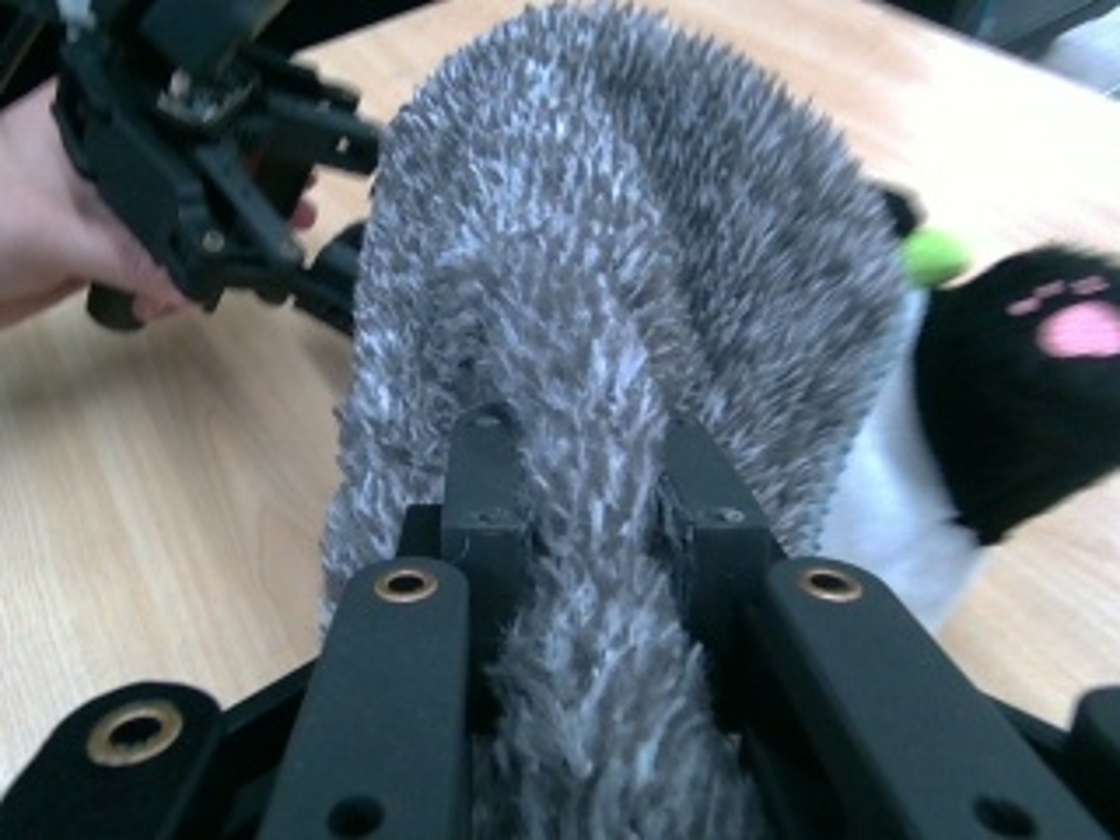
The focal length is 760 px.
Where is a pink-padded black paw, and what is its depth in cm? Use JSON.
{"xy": [1065, 376], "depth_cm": 14.3}
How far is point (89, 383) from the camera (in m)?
0.33
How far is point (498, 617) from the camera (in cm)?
7.8
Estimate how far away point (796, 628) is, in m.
0.07
